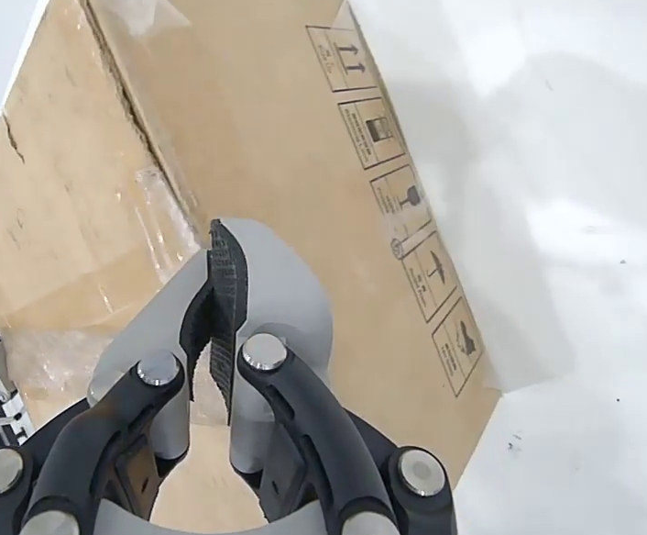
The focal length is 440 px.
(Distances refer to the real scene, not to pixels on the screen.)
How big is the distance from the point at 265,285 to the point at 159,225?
0.252ft

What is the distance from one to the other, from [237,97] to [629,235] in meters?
0.18

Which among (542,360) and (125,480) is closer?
(125,480)

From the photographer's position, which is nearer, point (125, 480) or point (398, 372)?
point (125, 480)

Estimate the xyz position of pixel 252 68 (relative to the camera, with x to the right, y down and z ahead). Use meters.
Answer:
(-0.029, -0.078, 0.166)

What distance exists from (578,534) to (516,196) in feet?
0.64

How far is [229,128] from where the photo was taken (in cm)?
15.4

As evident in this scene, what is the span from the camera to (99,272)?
0.19m

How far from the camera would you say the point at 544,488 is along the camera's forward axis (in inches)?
10.63

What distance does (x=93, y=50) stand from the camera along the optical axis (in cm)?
12.7

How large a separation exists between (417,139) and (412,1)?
0.222ft

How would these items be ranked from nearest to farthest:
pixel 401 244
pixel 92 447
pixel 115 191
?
pixel 92 447
pixel 115 191
pixel 401 244

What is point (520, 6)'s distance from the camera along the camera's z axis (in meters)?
0.19

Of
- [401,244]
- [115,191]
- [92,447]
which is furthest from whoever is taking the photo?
[401,244]

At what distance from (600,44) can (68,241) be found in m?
0.25

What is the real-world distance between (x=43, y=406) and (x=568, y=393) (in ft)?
1.12

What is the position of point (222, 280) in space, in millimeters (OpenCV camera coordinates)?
(-23, 3, 97)

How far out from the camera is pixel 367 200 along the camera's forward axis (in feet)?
0.68

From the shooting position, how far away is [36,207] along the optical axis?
20.0cm

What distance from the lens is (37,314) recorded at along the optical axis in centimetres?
25.5

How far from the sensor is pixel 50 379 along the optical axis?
0.915ft

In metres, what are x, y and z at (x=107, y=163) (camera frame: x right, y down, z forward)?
(-0.080, -0.038, 0.149)
